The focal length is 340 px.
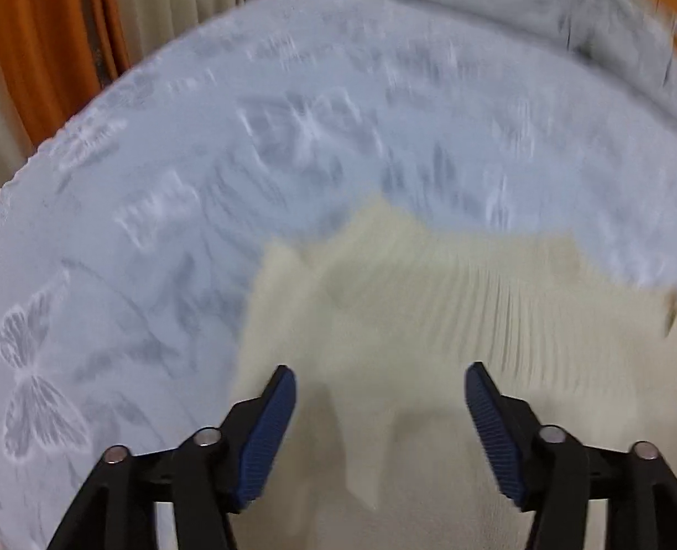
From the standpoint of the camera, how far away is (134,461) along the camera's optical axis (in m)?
0.066

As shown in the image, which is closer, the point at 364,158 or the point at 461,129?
the point at 364,158

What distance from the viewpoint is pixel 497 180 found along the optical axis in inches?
11.02

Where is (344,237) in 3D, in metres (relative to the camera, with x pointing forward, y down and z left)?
(0.218, -0.024, -0.004)

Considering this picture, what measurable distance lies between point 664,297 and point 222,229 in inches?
15.46

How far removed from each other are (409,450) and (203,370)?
11.8 cm

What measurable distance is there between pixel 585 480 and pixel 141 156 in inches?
14.18

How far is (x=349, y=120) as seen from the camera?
1.016 feet

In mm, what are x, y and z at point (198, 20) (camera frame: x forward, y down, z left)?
(1149, -1166, 690)

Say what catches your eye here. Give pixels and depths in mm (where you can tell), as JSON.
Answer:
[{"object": "rumpled grey blanket", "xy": [546, 3]}, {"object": "pale blue butterfly bedsheet", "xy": [158, 185], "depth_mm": 249}, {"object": "cream garment", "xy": [435, 318], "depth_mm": 194}]

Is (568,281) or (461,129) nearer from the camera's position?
(568,281)

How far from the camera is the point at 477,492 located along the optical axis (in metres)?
0.138

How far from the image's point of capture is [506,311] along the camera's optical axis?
0.655ft

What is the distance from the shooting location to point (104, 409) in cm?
15.6

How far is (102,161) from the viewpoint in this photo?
26.6 centimetres

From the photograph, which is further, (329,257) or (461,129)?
(461,129)

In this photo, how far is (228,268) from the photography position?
21.1cm

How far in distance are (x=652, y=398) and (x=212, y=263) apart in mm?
332
